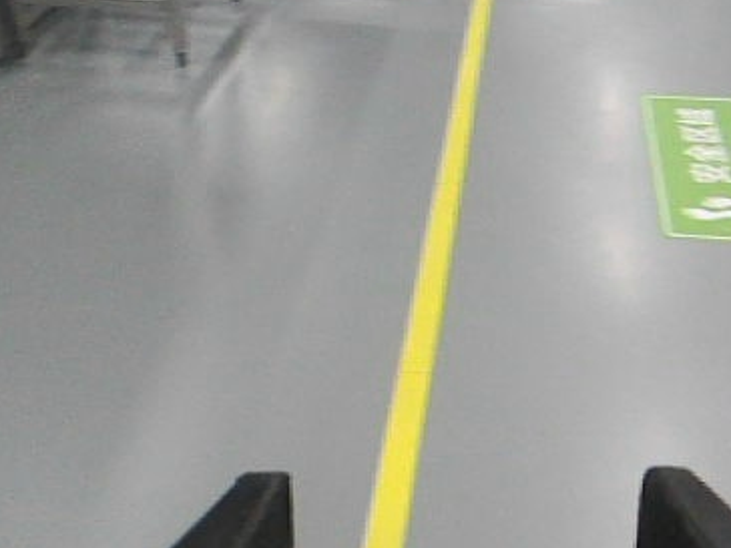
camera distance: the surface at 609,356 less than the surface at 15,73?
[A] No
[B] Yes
B
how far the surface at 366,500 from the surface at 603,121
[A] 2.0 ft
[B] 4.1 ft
B
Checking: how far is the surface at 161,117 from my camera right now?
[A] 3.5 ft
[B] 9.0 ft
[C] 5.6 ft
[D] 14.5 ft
B
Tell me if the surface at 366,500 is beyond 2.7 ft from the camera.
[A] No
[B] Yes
B
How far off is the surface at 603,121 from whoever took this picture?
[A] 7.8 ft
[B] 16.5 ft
A
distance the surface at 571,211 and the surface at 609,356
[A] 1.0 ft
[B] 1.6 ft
B
